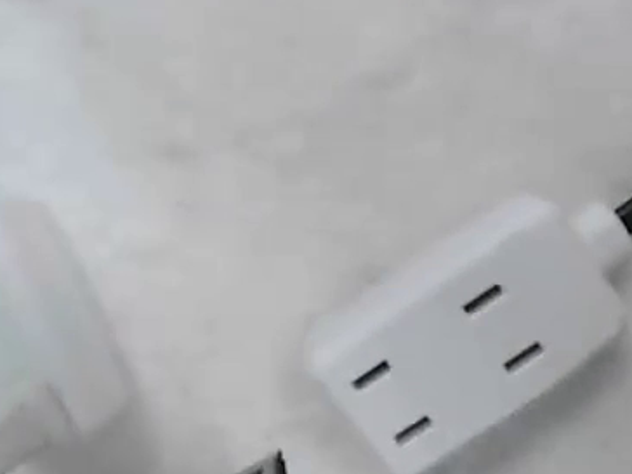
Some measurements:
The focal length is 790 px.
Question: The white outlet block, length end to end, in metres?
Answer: It's about 0.053m long.

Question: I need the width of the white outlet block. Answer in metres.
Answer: Something like 0.030m.

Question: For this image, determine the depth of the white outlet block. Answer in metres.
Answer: About 0.125m from the camera.

